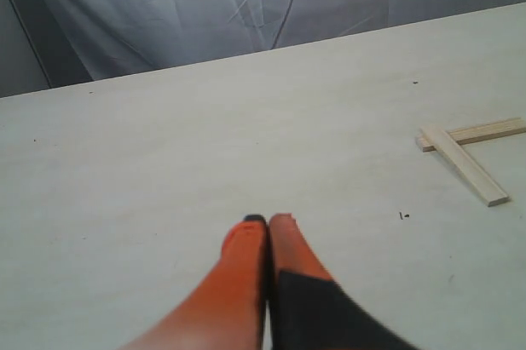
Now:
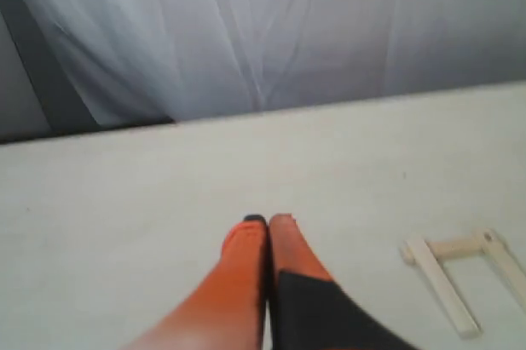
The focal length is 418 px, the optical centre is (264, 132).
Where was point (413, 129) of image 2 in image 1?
[424, 47]
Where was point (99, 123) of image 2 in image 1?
hidden
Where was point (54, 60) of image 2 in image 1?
[57, 27]
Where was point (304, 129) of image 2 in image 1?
[309, 57]
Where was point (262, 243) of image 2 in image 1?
on the gripper
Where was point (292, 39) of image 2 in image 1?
out of view
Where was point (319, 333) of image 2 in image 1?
on the gripper
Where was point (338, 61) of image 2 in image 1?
[341, 1]
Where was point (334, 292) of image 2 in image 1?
on the gripper
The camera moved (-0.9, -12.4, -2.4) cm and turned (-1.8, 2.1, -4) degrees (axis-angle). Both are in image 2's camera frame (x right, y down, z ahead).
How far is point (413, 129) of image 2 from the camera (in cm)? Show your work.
Same point in image 1: (424, 47)
Lens distortion: small
With the camera's turn undone = (424, 47) rotated by (1.8, -2.1, 4) degrees = (414, 45)
Shift in y = 45 - 129 = -84 px
Pixels from centre = 45 - 132 = -87 px
Depth = (focal length * move down - pixels from centre * move ahead) / shift = (418 * (-12.4) - (-87) * (-2.4)) / (-84) = (-5183.2 - 208.8) / (-84) = -5392 / (-84) = 64.2 cm
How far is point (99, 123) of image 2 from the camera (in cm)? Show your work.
Same point in image 1: hidden, so can't triangulate
Depth by eye: about 100.4 cm
